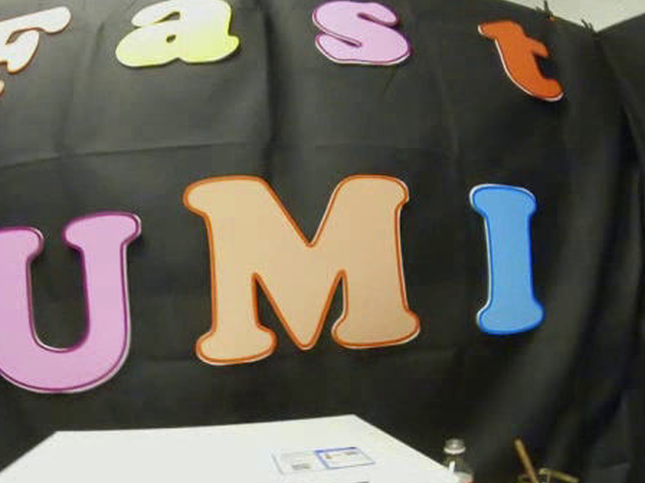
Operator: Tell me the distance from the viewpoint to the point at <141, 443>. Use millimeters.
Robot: 418 mm
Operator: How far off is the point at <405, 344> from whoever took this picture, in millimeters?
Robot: 701 mm
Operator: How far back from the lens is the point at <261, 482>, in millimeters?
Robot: 297 mm
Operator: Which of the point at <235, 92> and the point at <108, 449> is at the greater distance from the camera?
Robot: the point at <235, 92>
